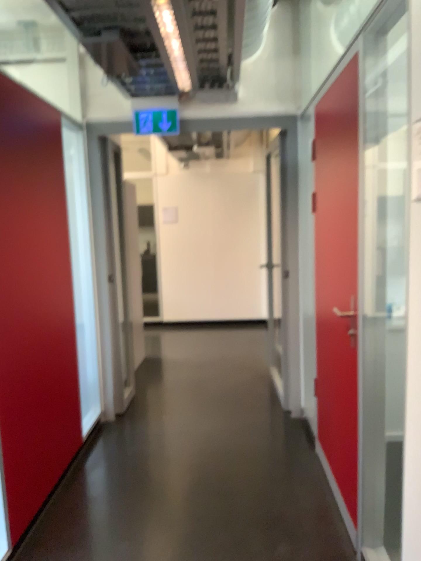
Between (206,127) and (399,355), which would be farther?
(206,127)

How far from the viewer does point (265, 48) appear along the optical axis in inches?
126

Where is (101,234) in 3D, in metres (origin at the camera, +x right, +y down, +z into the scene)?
(-0.84, -0.34, 3.58)

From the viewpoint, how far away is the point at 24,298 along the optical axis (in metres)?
2.25

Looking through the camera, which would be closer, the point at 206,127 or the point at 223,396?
the point at 206,127

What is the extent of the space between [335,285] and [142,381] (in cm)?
262

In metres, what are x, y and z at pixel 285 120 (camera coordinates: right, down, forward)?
(0.52, -1.11, 3.33)

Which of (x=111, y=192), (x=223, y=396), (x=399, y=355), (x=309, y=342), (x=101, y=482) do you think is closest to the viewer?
(x=399, y=355)

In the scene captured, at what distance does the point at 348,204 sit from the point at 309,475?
5.18 ft

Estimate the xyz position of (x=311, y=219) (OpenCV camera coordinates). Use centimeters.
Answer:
(62, -37, 291)

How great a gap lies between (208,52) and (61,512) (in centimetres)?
243

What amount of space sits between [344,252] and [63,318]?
5.44ft

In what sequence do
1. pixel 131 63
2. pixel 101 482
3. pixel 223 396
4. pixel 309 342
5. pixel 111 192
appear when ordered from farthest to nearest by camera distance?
pixel 223 396, pixel 111 192, pixel 309 342, pixel 101 482, pixel 131 63

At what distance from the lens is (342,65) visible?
2004mm

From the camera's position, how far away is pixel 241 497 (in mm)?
2500

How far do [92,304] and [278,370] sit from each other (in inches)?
62.1

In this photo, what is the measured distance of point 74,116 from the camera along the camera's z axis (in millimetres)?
3275

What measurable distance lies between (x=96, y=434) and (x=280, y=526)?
1.53 meters

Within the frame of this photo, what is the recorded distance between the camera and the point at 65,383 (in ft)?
9.15

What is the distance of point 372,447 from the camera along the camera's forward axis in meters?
1.94

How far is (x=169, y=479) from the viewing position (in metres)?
2.69

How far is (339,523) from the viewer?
2.24 m

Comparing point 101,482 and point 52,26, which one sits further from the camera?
point 52,26
